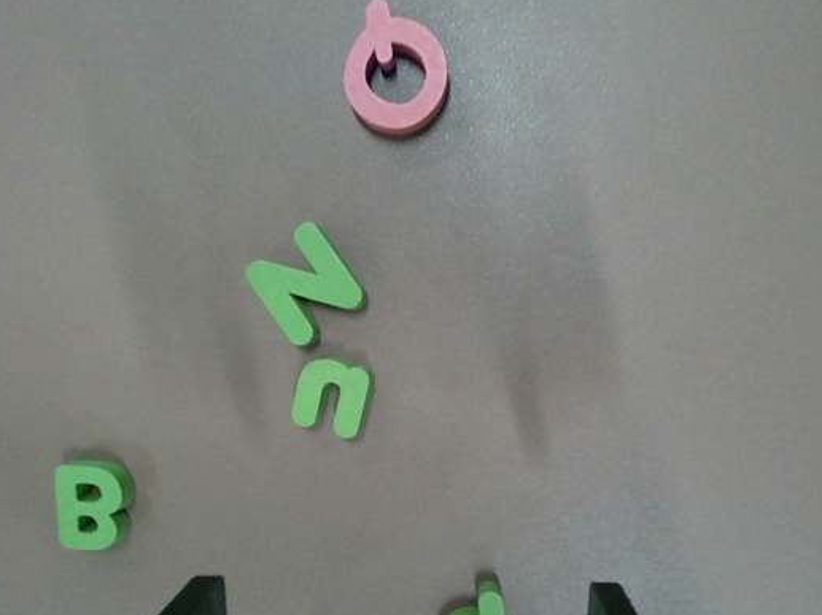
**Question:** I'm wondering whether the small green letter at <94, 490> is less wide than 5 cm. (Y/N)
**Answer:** Y

